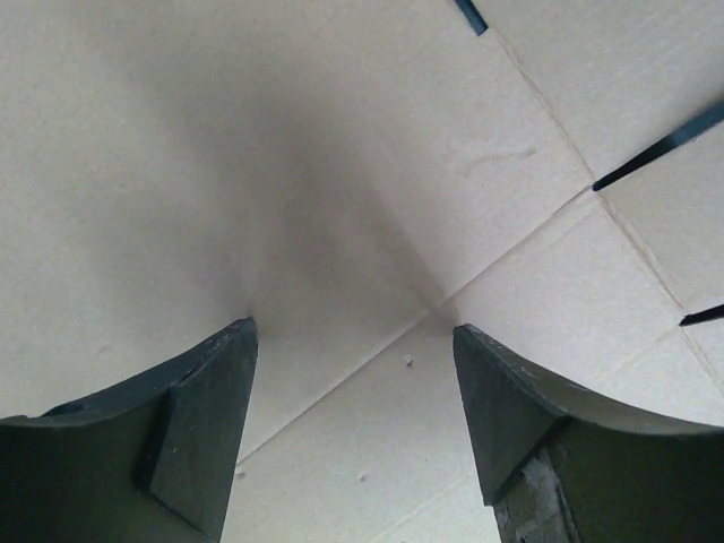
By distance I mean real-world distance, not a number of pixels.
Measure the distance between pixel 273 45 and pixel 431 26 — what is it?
4.7 centimetres

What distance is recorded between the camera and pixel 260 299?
0.149m

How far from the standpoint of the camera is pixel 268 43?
0.419 ft

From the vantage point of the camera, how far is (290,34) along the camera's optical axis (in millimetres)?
127

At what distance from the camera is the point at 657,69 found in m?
0.136

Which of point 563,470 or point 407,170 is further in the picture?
point 407,170

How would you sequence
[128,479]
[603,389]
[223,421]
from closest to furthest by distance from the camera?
[128,479]
[223,421]
[603,389]

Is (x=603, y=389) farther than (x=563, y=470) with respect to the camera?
Yes

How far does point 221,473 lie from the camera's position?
108 mm

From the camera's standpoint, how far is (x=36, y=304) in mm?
145

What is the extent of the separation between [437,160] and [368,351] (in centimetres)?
6.9

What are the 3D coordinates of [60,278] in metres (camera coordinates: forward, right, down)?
(0.143, -0.099, 0.001)

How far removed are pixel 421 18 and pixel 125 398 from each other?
124 mm

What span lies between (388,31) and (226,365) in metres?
0.105

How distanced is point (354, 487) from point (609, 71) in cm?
17.0

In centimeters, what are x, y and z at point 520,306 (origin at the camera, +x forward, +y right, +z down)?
(15.5, 5.5, 1.1)

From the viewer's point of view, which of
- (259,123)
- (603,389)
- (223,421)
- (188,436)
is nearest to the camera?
(188,436)

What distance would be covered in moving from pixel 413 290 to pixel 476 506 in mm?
98

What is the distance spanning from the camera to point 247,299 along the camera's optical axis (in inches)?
5.85

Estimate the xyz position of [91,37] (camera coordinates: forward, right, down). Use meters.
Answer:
(0.125, -0.078, -0.068)

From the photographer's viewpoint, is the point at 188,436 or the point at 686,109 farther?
the point at 686,109

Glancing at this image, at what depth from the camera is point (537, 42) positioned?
0.131 m

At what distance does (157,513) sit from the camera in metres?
0.076
